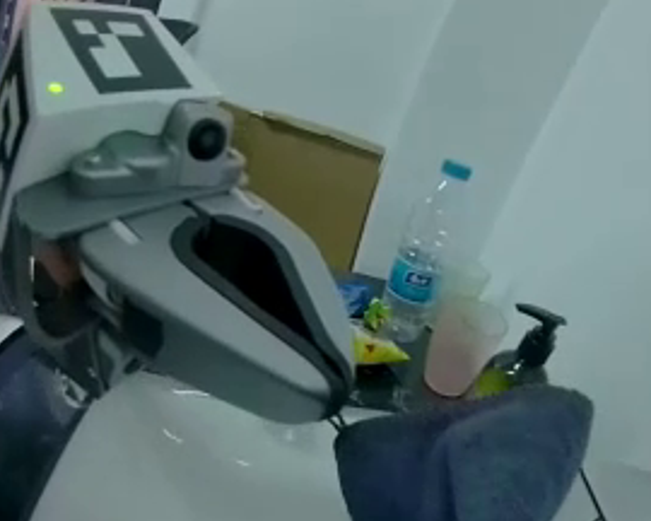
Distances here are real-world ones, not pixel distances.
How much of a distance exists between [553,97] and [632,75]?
0.576ft

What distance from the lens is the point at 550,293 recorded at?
0.349 m

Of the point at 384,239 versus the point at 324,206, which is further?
the point at 324,206

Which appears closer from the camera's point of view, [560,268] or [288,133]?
[560,268]

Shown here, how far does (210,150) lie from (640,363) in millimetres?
291

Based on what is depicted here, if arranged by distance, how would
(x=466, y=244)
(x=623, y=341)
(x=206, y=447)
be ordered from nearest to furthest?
(x=623, y=341)
(x=206, y=447)
(x=466, y=244)

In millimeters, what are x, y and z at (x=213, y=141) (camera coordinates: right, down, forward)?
(-46, -48, 163)

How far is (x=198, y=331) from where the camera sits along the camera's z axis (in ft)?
0.398

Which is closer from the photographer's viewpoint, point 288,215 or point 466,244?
point 466,244

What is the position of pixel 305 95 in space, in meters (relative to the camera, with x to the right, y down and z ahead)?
(-0.059, -0.348, 0.834)

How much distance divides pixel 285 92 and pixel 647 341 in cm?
83.1

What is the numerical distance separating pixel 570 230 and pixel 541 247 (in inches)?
2.29

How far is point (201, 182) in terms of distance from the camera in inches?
6.67

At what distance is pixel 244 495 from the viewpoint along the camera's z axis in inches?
10.23

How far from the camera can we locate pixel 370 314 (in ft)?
1.245

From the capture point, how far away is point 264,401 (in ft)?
0.403

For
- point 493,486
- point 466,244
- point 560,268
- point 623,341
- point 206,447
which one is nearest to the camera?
point 493,486

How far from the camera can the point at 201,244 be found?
16.3 cm

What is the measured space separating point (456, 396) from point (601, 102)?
396 mm

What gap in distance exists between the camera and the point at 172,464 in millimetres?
281

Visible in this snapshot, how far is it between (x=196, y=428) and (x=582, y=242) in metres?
0.409

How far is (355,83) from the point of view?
0.804 meters

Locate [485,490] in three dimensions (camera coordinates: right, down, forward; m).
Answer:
(0.040, 0.063, 0.080)
